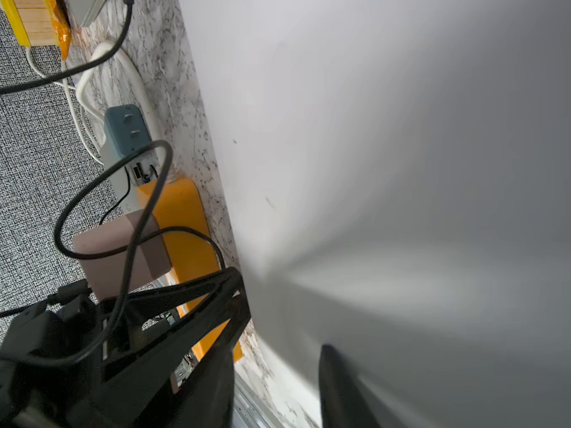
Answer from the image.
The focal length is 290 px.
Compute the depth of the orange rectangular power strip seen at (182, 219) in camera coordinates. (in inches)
7.6 inches

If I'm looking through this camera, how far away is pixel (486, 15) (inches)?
1.5 inches

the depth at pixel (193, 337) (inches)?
5.6 inches

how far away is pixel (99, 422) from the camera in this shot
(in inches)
4.5 inches

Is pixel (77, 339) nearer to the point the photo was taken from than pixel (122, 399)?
no

